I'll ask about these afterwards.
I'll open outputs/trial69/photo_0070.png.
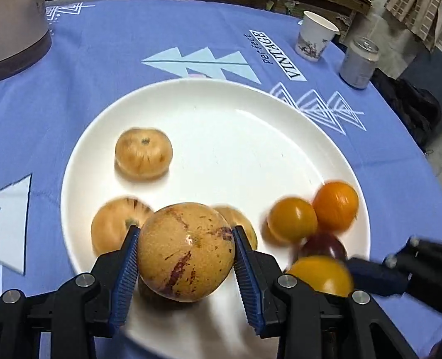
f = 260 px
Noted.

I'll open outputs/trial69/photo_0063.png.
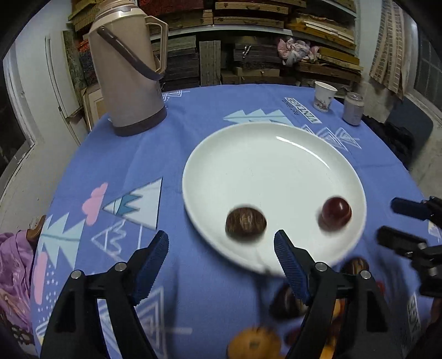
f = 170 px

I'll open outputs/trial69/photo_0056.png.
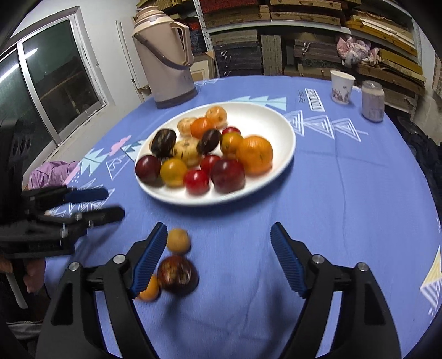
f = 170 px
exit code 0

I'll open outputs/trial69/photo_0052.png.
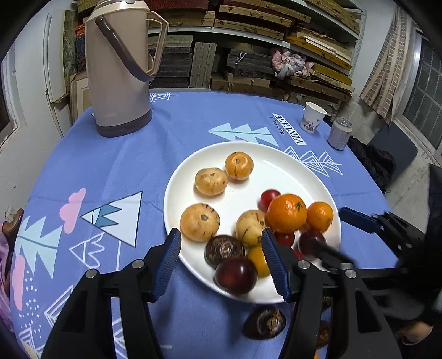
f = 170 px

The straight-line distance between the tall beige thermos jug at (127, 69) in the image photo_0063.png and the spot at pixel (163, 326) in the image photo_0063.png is 43.2 cm.
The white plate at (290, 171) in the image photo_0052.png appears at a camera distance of 29.2 cm.
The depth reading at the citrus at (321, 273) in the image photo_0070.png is 11.1 cm.
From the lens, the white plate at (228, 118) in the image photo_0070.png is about 26.2 cm away.
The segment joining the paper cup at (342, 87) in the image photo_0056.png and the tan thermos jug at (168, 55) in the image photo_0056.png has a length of 49.6 cm.
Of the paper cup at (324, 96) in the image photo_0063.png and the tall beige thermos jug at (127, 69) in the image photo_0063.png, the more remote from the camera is the paper cup.
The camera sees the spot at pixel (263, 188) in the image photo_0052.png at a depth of 27.1 cm.
